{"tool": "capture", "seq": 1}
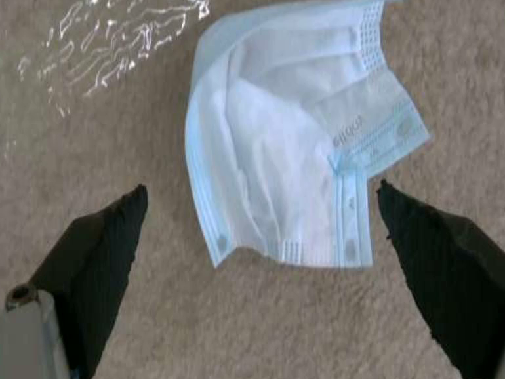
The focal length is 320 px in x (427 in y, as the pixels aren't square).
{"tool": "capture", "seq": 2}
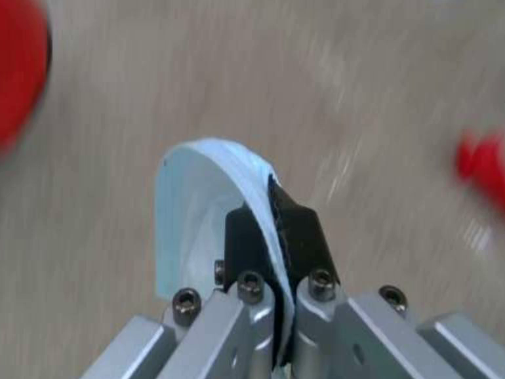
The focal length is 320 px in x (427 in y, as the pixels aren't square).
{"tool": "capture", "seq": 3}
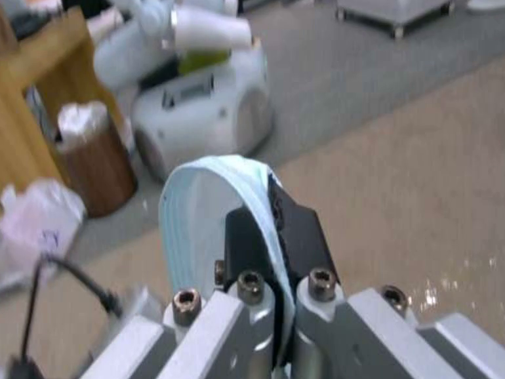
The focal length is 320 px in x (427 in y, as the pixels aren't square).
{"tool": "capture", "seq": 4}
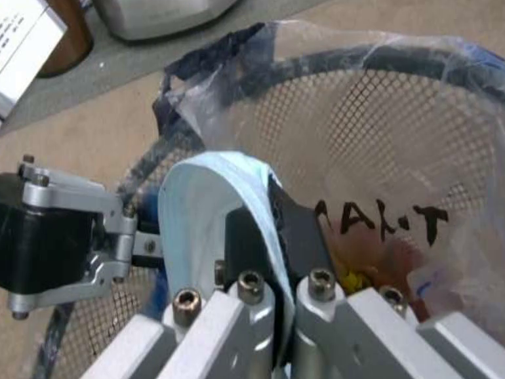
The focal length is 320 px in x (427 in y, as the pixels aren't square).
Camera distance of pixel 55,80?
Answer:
995 mm
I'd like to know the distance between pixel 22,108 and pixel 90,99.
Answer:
216 mm
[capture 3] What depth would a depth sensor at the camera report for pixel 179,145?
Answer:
1097 mm
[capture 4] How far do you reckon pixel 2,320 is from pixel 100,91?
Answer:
541 mm
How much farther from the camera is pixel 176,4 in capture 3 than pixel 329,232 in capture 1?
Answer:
793 mm
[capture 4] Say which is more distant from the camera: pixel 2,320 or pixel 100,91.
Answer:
pixel 100,91
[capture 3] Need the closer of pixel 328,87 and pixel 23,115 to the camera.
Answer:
pixel 23,115
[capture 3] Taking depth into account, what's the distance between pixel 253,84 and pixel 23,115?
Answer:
803 mm
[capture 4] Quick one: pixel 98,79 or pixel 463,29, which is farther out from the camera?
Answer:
pixel 98,79
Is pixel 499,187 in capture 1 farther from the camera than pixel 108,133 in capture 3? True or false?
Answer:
false
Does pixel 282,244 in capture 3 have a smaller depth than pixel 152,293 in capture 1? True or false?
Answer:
true
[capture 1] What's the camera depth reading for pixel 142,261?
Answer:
172 mm
